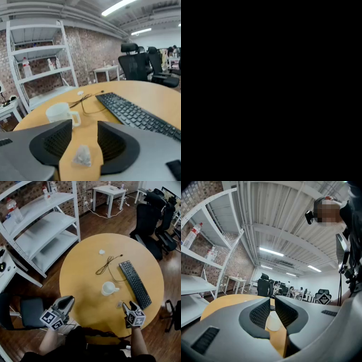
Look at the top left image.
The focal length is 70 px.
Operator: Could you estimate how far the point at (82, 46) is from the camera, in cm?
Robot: around 204.0 centimetres
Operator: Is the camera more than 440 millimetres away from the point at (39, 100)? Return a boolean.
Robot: true
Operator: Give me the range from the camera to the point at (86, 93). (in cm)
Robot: around 57.9 centimetres
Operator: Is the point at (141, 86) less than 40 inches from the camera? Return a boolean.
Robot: true
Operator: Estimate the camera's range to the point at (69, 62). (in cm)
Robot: around 125.6 centimetres
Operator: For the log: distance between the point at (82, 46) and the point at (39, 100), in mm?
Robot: around 1941 millimetres
